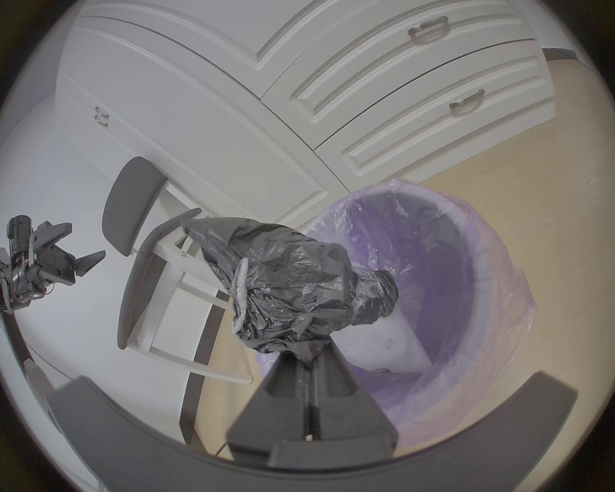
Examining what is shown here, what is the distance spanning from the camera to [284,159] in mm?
425

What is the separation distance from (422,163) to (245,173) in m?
0.517

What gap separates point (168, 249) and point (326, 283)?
1.021 ft

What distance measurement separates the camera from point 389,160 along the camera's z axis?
37.7 centimetres

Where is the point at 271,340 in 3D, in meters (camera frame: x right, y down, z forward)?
(-0.016, 0.042, 0.067)

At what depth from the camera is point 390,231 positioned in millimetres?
187

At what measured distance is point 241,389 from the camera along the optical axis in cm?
48.0

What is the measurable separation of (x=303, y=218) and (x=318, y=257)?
1.742 feet

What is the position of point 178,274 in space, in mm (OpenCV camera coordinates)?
(-247, 54, 268)

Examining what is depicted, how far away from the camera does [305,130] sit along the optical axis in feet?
1.166

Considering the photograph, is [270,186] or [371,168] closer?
[371,168]

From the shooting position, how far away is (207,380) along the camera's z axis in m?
0.687

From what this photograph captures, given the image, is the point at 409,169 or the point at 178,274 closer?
the point at 178,274

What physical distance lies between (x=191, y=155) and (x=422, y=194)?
2.023ft

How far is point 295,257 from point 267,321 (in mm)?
32

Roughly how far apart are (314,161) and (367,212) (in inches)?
11.81

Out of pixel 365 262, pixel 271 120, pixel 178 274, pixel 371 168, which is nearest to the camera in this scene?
pixel 365 262

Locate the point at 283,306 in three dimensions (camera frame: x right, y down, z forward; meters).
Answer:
(-0.010, 0.026, 0.070)

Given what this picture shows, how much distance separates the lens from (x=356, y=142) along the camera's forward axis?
14.17 inches

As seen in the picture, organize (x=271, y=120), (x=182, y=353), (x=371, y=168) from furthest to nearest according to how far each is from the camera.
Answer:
(x=182, y=353)
(x=371, y=168)
(x=271, y=120)

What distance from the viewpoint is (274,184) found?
0.498 m

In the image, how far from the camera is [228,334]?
781 mm
